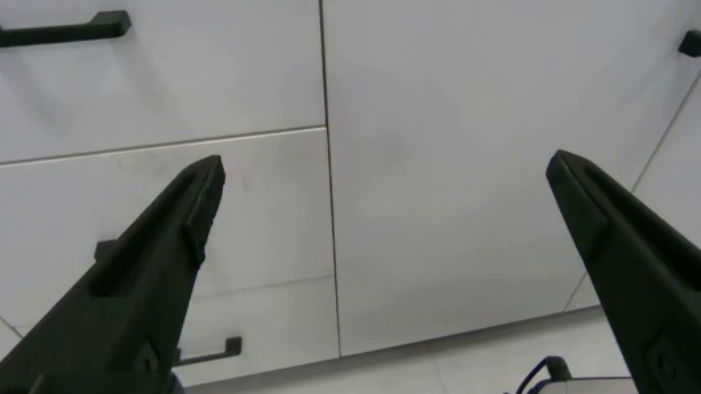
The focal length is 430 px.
depth from camera for the spot at (457,386)
Tell me briefly. 756 millimeters, roughly.
The spot at (573,113) is further than the spot at (605,210) by how much? Answer in a sentence. It's 335 millimeters farther away.
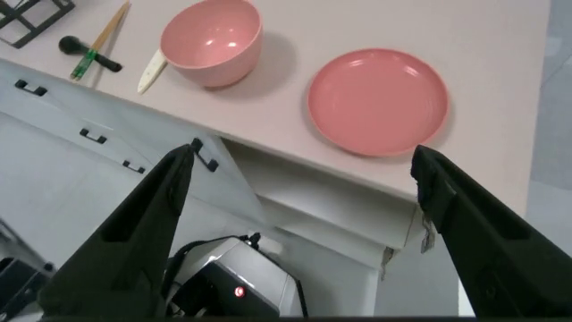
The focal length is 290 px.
depth from camera for the spot at (434,32)
Tell me briefly. 424 millimeters, roughly.
The spot at (285,17) is further than the spot at (473,162) by how much? Answer in a sentence. It's 171 millimeters farther away.
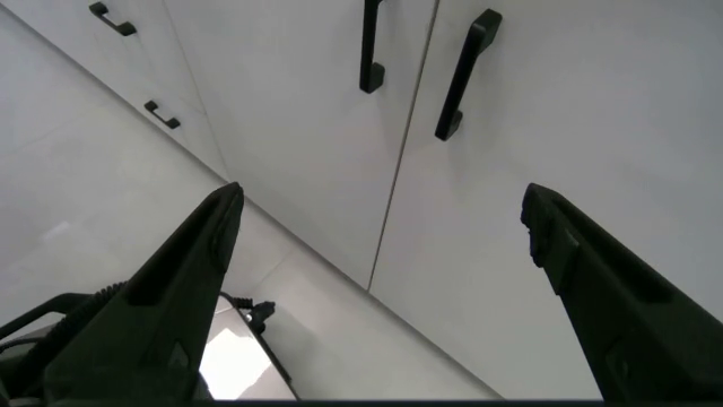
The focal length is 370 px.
depth from camera for the spot at (79,61)
Tell me briefly. 1040 millimeters, roughly.
The spot at (301,345) is further than the spot at (589,162) by how much? Answer in a sentence. It's 524 millimeters farther away.
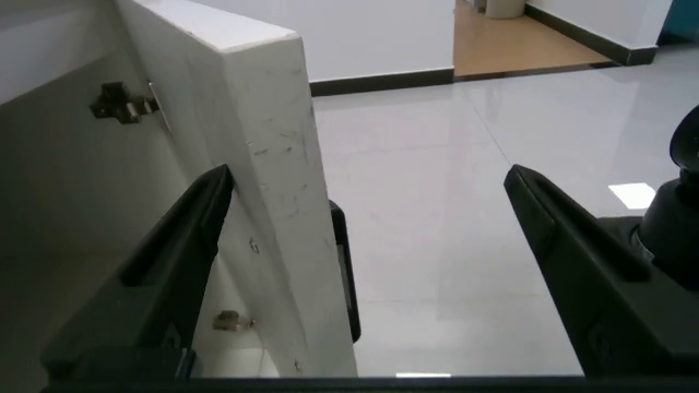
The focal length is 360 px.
depth from camera for the spot at (626,259)
Tell me briefly. 85 millimeters, roughly.
